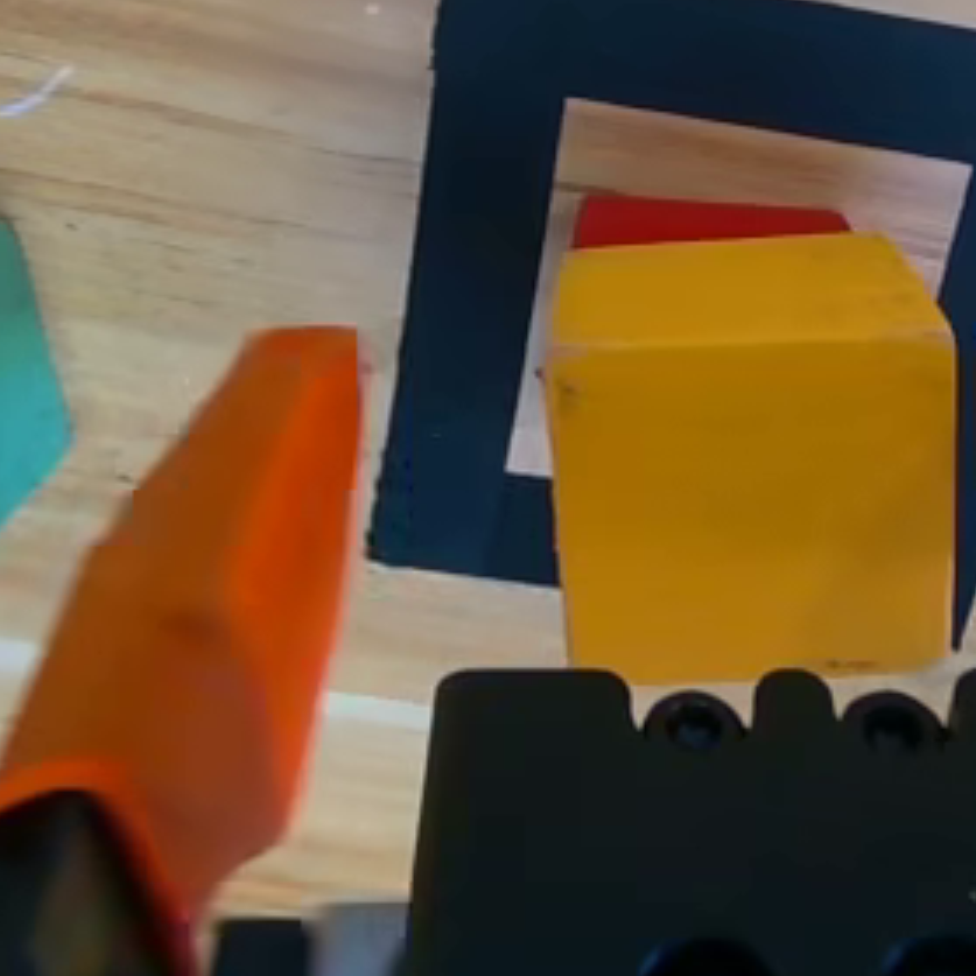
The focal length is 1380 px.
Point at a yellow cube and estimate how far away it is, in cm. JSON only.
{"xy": [750, 390], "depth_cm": 13.4}
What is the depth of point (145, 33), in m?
0.20
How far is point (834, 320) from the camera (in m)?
0.14
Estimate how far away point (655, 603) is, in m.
0.14
